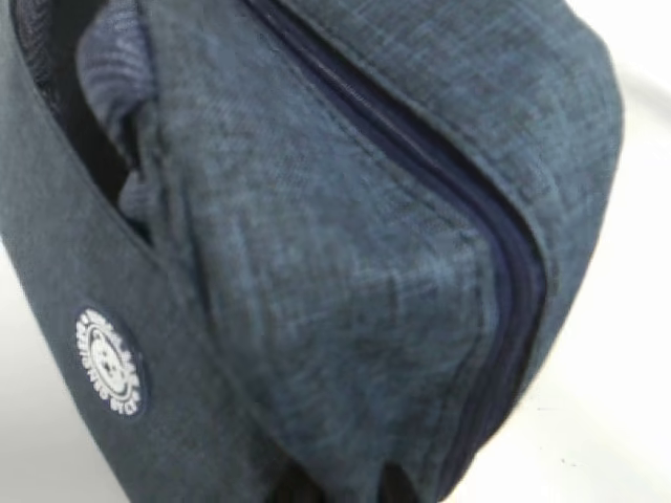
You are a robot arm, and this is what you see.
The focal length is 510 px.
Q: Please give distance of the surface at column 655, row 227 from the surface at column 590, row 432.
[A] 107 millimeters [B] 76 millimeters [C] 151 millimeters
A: C
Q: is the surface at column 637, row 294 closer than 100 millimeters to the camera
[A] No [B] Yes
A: A
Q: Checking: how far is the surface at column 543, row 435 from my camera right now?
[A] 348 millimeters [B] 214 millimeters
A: B
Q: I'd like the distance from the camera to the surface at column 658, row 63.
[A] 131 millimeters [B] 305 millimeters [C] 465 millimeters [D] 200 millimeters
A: C
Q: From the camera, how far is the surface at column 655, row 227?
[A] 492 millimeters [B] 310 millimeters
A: B
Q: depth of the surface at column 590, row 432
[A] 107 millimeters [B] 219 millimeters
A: B
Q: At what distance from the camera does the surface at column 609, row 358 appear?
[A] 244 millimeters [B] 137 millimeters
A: A
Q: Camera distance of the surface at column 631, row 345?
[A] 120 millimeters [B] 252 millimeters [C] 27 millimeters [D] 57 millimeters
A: B
